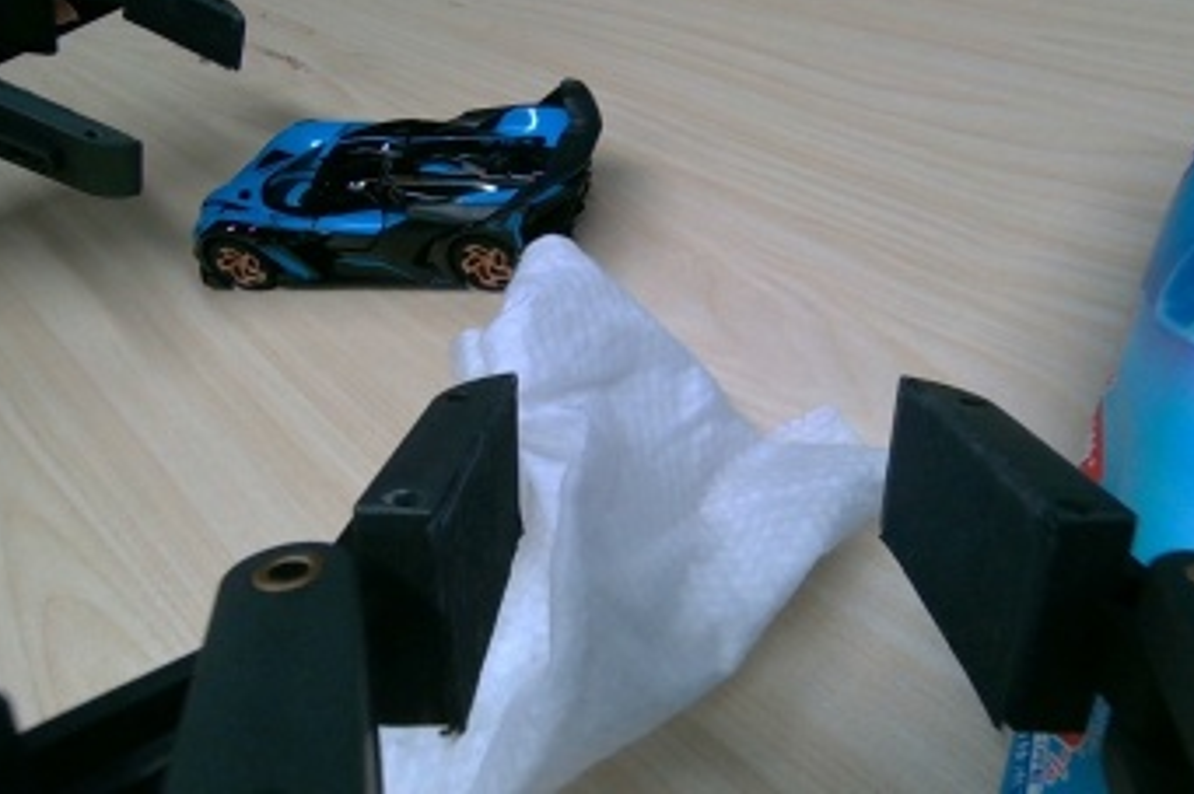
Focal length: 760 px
Estimate the physical length of the car at (404, 204) from the picture. In centimeters, please. Leave out the unit.
13.2

Which would the camera see as farther away: the wipe at (782, 491) or the car at (404, 204)?
car

